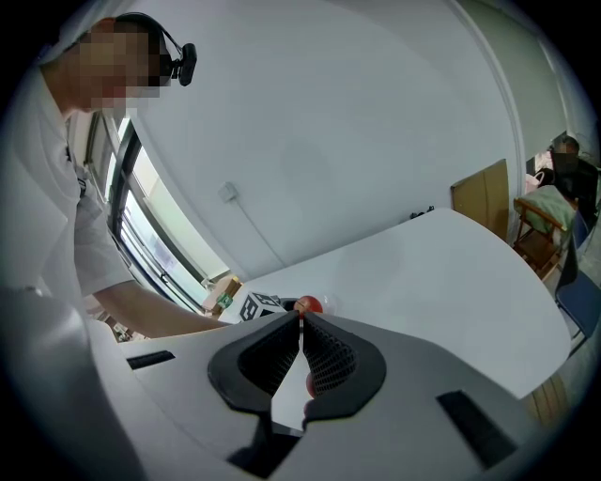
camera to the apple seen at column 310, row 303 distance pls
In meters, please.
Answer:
Approximately 0.357 meters
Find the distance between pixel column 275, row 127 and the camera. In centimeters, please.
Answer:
Approximately 51.1 centimeters
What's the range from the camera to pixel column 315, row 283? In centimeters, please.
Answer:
Approximately 51.6 centimeters
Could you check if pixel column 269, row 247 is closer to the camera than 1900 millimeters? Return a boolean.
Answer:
True
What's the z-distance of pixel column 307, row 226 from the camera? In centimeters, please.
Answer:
Approximately 72.1 centimeters
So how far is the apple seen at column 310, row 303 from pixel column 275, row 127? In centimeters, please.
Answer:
Approximately 68.7 centimeters
